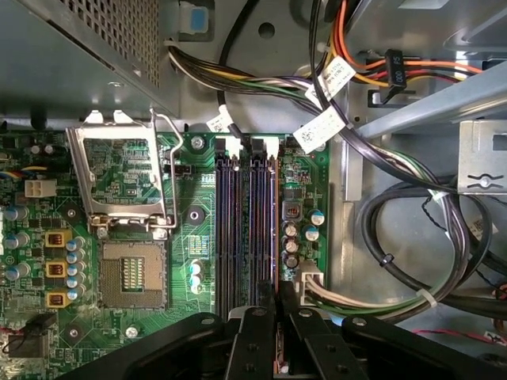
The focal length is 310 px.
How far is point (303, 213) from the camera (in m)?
0.19
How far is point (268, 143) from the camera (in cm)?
17.1
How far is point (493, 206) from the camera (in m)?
0.19
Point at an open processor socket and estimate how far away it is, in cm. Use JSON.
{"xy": [131, 273], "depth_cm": 19.0}
